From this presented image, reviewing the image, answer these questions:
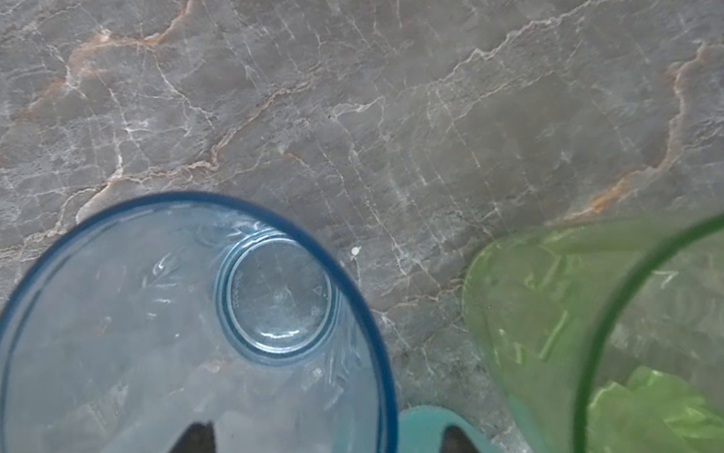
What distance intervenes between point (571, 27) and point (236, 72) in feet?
0.54

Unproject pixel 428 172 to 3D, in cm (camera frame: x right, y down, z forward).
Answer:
(3.1, -2.5, 23.3)

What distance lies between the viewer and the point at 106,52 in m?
0.23

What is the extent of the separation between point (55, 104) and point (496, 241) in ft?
0.74

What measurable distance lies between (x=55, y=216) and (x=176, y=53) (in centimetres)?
9.6

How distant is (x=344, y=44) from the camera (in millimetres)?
229

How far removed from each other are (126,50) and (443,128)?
162mm

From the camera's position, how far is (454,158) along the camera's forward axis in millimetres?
233

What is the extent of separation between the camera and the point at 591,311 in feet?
0.33

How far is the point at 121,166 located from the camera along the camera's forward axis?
22.8 cm

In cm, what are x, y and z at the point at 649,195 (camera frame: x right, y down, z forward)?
(13.5, -1.5, 23.7)

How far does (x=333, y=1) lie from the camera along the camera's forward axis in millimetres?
228

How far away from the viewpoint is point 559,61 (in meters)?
0.23

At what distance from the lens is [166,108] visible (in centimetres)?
22.8
